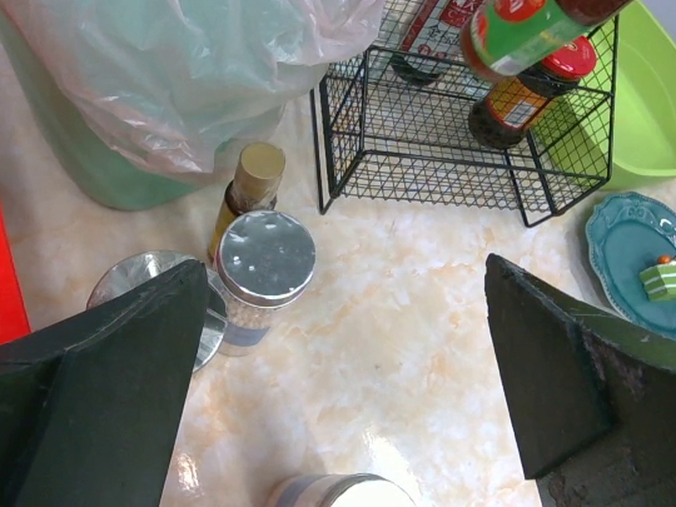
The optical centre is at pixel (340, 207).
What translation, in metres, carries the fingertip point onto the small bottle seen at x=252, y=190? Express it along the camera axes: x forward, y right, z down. (0.165, -0.058, -0.030)
